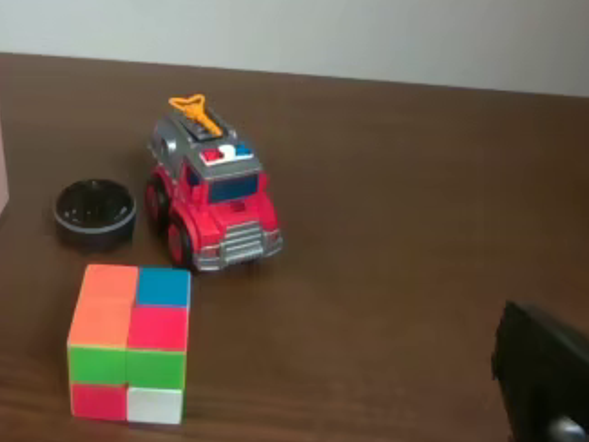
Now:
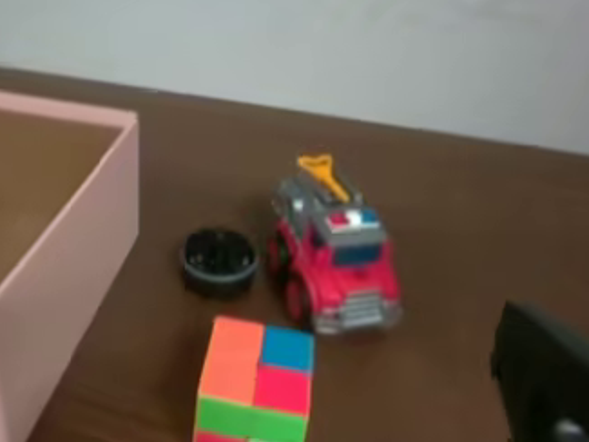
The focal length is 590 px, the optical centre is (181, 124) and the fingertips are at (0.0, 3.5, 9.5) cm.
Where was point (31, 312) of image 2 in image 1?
out of view
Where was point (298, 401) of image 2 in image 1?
[175, 337]
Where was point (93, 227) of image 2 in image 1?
out of view
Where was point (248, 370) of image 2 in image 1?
[122, 313]
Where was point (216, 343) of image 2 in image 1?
[87, 290]
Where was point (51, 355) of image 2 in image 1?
out of view
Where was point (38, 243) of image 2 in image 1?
out of view
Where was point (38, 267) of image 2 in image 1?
out of view
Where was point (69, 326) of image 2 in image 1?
out of view
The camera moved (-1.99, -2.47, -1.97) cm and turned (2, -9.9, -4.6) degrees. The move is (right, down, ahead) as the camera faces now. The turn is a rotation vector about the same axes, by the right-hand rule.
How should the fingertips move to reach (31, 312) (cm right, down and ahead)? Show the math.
Match in image 1: out of view, so can't triangulate
Depth ≈ 27.8 cm
Right of the camera = (x - centre x) × depth / focal length = (31 - 181) × 27.8 / 590 = -7.1 cm
Down from the camera = (y - centre y) × depth / focal length = (312 - 124) × 27.8 / 590 = 8.9 cm
From the fingertips = (right, down, depth) - fingertips = (-7.1, 8.9, 27.8) - (0.0, 3.5, 9.5) = (-7.1, 5.4, 18.3) cm
Between the fingers? no
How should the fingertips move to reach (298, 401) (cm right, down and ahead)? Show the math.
Match in image 1: (175, 337)
Lens distortion: small
Corrected for the turn = (175, 337) rotated by (-2, 9.9, 4.6) degrees = (260, 366)
Disparity in x = 260 - 298 = -38 px
Pixels from centre = 260 - 181 = 79 px
Depth = (focal length × move right - pixels from centre × move ahead) / disparity = (590 × (-1.99) - 79 × (-1.97)) / (-38) = (-1174.1 - (-155.63)) / (-38) = -1018.47 / (-38) = 26.8 cm
Right of the camera = (x - centre x) × depth / focal length = (298 - 181) × 26.8 / 590 = 5.3 cm
Down from the camera = (y - centre y) × depth / focal length = (401 - 124) × 26.8 / 590 = 12.6 cm
From the fingertips = (right, down, depth) - fingertips = (5.3, 12.6, 26.8) - (0.0, 3.5, 9.5) = (5.3, 9.1, 17.3) cm
Between the fingers? no
